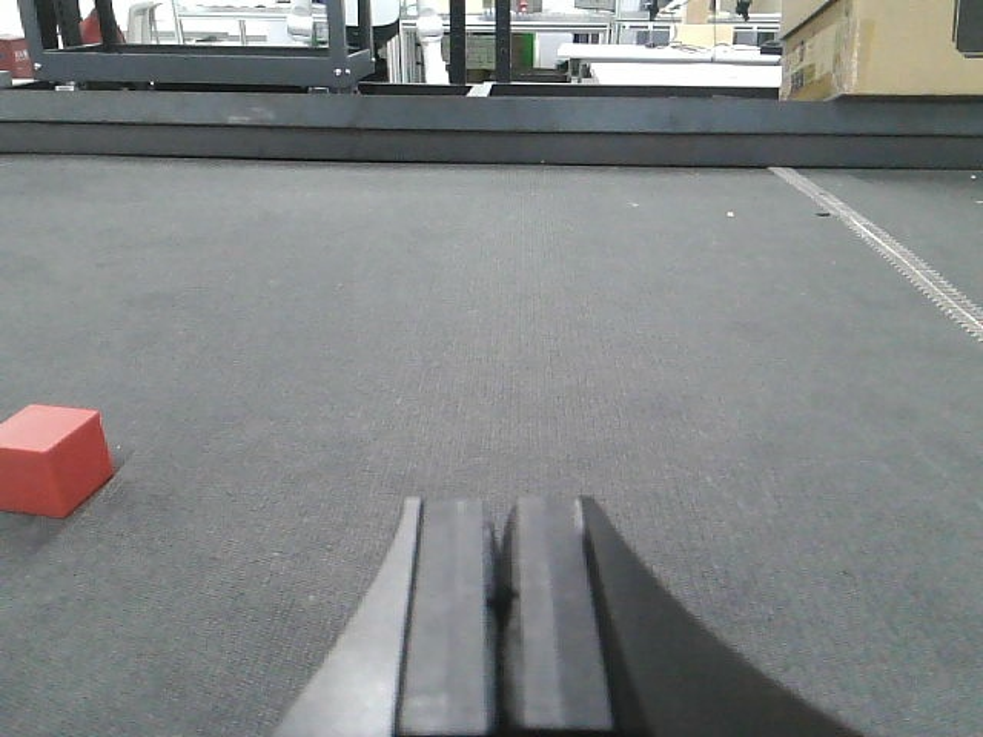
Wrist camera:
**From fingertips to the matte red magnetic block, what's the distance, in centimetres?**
27.8

